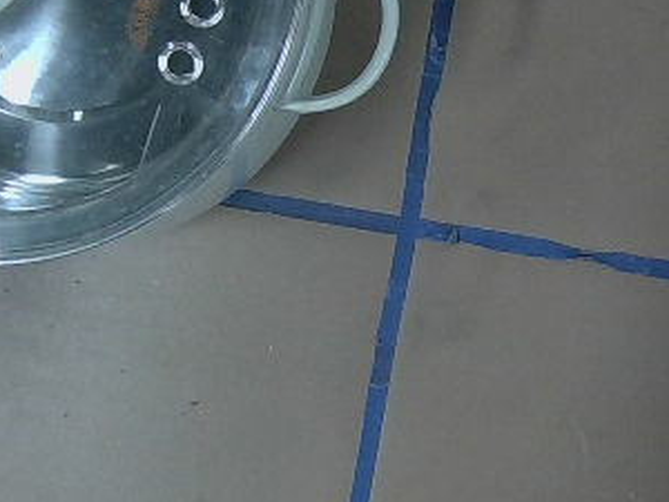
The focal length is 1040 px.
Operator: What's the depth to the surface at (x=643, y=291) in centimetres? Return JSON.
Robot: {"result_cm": 51.9}
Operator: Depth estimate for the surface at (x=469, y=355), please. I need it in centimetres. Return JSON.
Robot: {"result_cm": 52.8}
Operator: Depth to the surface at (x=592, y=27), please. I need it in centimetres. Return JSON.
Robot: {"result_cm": 50.4}
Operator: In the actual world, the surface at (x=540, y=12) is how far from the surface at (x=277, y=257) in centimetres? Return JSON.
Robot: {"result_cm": 17.9}
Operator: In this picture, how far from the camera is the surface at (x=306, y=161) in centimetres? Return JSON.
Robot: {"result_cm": 52.1}
